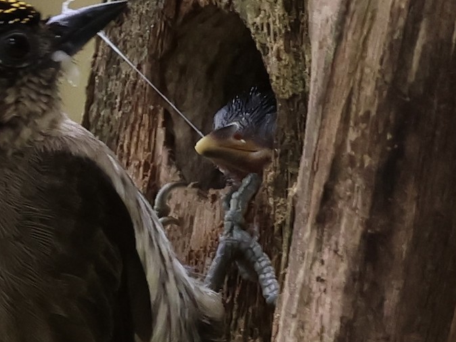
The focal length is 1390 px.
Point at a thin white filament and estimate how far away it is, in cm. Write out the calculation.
Position in the image: (149, 82)
Edge pixels: (97, 32), (202, 136)
Size in the image = √((202 - 97)² + (136 - 32)²) = 148 px
Real size ≈ 2.2 cm
Distance = focal length · real size / size in the image = 1390 · 2.2 / 148 = 20.7 cm
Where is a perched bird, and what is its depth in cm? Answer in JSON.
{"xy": [48, 264], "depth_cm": 19.6}
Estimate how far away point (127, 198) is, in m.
0.200
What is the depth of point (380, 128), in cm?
14.8
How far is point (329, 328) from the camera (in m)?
0.151
